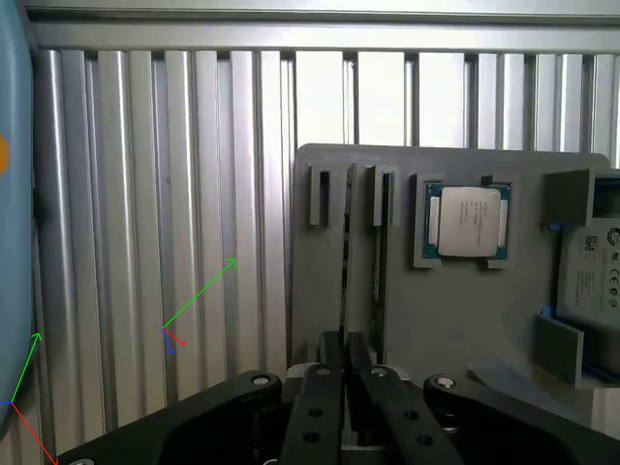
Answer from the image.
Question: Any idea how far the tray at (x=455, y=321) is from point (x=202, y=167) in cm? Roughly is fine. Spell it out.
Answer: nineteen centimetres

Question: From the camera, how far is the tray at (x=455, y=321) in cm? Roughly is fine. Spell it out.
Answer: twenty-four centimetres

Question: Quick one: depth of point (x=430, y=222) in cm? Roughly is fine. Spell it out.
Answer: twenty-three centimetres

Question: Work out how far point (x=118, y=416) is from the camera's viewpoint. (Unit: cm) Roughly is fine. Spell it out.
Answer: twenty-four centimetres

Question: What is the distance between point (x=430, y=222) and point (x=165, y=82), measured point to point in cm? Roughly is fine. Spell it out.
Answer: eighteen centimetres

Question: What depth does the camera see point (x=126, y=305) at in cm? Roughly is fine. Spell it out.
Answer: twenty-four centimetres

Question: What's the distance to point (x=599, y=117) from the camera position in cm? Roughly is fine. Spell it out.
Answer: twenty-five centimetres

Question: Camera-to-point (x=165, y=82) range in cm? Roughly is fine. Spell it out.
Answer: twenty-four centimetres

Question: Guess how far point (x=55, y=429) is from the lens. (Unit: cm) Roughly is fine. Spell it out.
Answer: twenty-four centimetres

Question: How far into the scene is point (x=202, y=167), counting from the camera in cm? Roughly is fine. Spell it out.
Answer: twenty-four centimetres

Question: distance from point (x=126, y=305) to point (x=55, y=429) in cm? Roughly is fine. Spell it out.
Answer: nine centimetres

